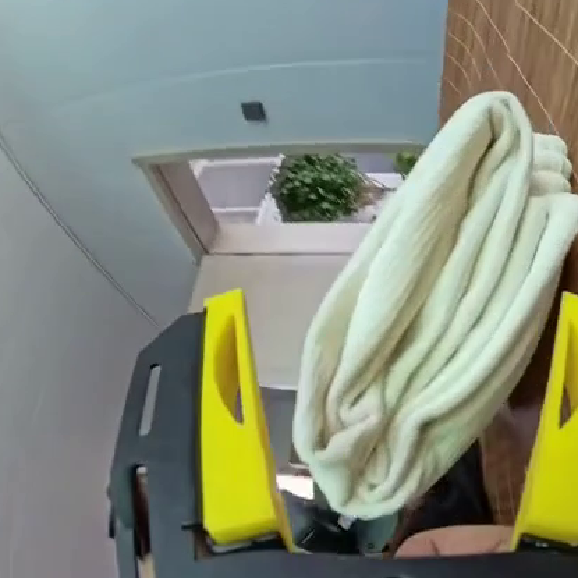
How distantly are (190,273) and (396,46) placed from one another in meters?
2.242

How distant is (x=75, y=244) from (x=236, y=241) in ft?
4.052

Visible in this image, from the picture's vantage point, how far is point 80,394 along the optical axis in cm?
274.4

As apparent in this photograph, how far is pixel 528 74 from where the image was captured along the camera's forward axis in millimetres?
331

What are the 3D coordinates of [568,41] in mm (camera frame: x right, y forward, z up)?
(213, 225, 214)

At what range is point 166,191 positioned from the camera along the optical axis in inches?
97.55

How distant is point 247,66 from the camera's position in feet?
5.443

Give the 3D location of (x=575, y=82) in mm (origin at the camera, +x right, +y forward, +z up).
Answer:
(214, 225, 172)

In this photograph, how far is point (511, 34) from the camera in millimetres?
372

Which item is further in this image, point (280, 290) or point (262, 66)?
point (280, 290)

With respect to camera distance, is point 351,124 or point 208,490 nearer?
point 208,490

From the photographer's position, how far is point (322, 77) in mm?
1639

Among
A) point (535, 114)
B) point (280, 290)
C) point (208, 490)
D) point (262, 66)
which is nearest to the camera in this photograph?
point (208, 490)

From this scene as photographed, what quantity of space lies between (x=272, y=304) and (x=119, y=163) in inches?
52.80

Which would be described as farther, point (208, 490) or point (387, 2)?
point (387, 2)

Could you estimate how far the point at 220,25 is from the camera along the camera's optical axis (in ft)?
4.975

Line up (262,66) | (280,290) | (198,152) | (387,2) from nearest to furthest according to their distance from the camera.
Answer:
(387,2), (262,66), (198,152), (280,290)

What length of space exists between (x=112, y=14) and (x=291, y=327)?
2.053m

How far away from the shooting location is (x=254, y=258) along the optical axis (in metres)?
2.953

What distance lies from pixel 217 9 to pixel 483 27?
133.8 cm

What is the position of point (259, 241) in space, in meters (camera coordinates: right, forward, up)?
(-0.233, 3.049, 0.364)

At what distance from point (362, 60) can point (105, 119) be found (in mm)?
1430

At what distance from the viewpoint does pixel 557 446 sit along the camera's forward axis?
5.8 centimetres
